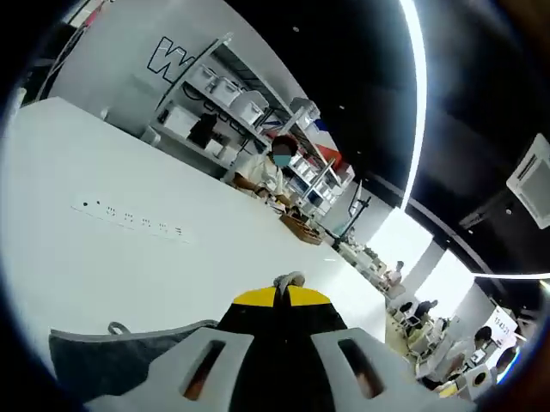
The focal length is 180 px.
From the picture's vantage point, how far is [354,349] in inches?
1.92
